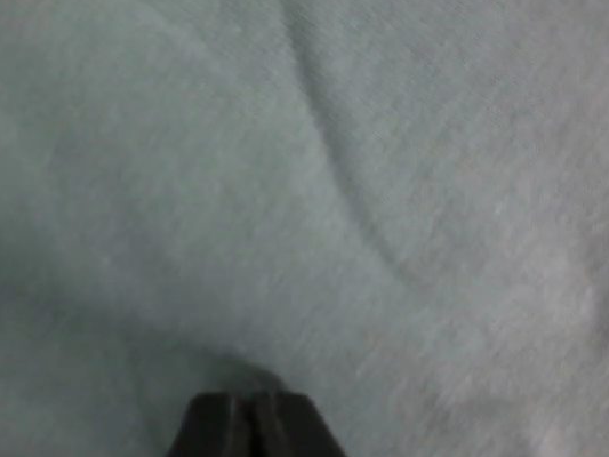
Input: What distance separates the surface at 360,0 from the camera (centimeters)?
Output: 11.3cm.
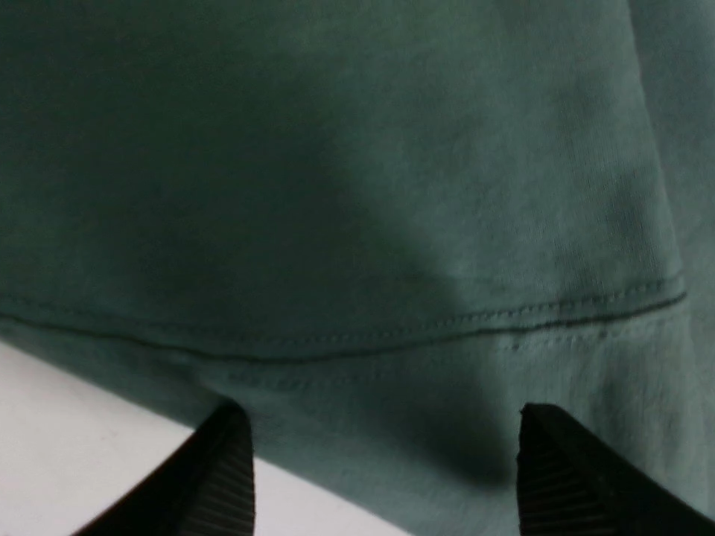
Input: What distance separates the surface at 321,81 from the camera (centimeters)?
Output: 11.3cm.
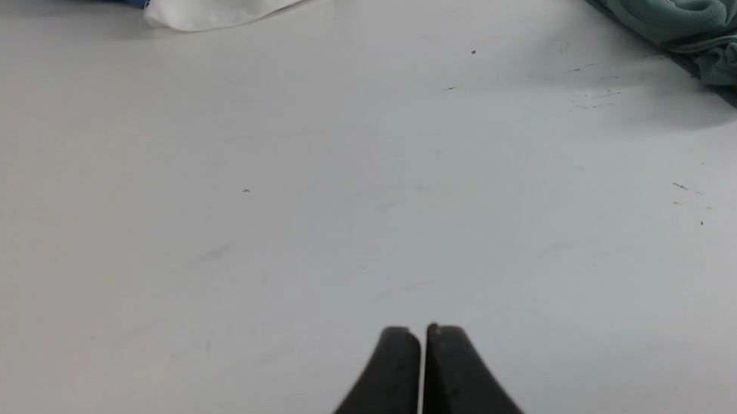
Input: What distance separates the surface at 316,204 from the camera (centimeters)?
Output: 35.7cm.
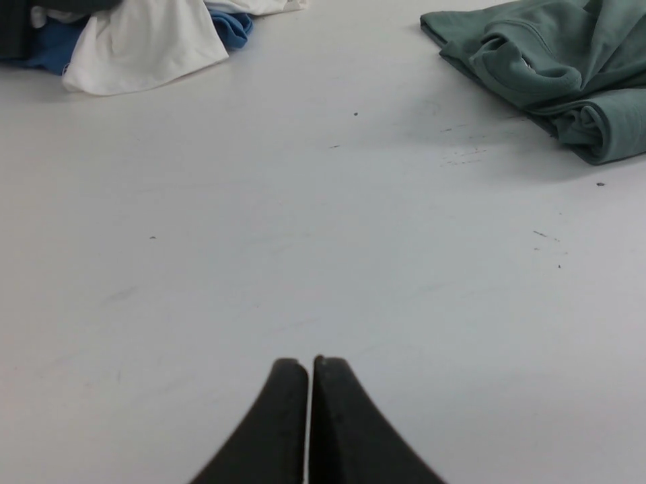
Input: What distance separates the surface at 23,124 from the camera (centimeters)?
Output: 48.7cm.
